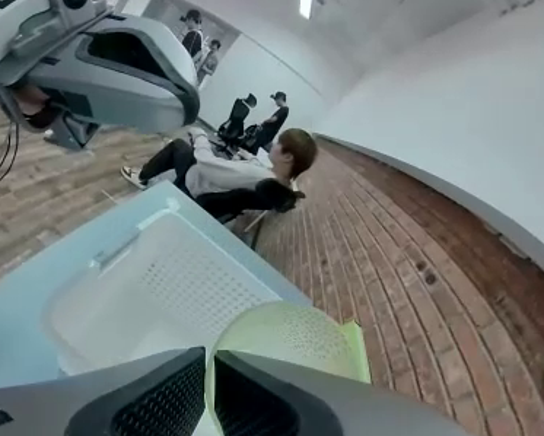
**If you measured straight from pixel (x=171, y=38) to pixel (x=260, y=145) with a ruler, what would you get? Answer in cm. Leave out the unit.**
389

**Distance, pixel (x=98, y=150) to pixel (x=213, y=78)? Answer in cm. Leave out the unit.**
317

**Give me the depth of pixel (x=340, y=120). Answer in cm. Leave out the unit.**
281

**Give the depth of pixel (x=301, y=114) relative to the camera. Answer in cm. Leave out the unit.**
419

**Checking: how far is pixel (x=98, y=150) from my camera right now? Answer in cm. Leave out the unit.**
169

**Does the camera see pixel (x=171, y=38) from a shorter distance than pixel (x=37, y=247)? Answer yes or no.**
Yes

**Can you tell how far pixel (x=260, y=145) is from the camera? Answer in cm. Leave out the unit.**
384

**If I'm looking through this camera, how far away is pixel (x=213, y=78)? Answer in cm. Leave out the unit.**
398

